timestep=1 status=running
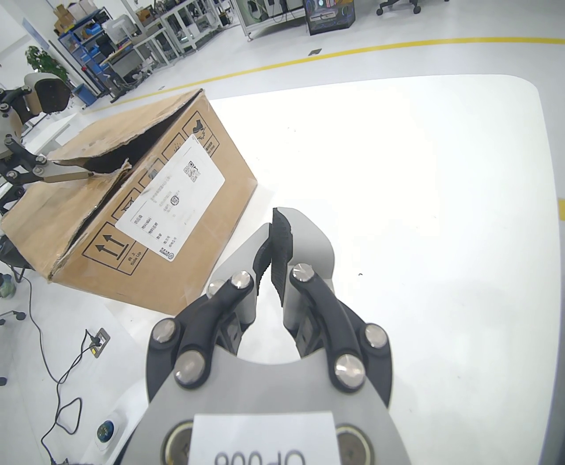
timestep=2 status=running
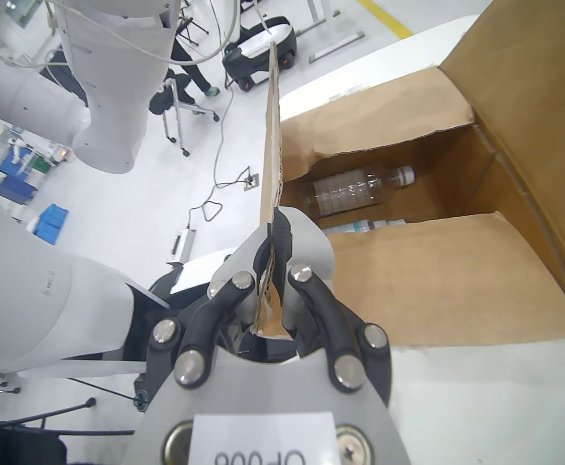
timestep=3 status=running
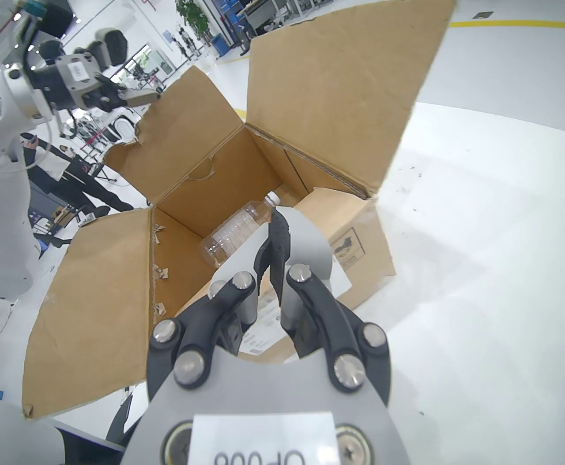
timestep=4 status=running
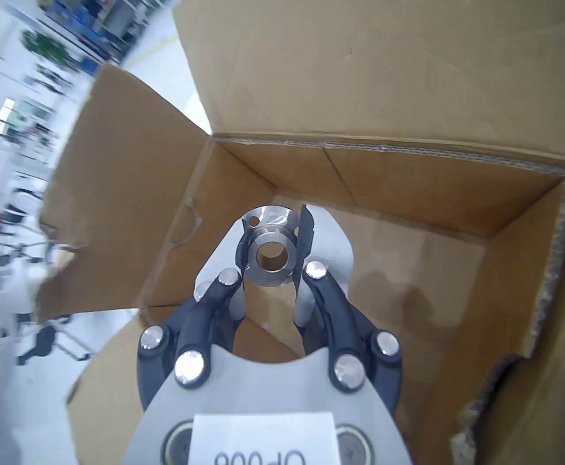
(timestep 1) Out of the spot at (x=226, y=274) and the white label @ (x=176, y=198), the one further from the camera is the white label @ (x=176, y=198).
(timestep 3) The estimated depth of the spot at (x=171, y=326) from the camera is 3 in.
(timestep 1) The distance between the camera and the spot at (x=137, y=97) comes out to 136 in.
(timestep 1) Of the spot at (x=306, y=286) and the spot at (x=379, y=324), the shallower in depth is the spot at (x=306, y=286).
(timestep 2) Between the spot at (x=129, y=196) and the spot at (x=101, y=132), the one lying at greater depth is the spot at (x=129, y=196).
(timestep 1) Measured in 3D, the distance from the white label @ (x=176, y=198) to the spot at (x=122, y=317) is 9 in.
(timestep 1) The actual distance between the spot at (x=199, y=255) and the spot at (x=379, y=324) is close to 9 in.
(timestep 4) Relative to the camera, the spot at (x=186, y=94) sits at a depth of 78 in.
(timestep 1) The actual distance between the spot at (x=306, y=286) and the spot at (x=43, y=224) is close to 11 in.
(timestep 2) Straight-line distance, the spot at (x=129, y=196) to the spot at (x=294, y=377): 99 in.
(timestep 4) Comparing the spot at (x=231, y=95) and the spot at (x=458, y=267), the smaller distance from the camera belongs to the spot at (x=231, y=95).
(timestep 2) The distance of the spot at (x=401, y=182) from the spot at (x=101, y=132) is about 18 in.
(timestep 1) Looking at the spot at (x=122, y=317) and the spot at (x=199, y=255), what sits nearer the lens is the spot at (x=199, y=255).
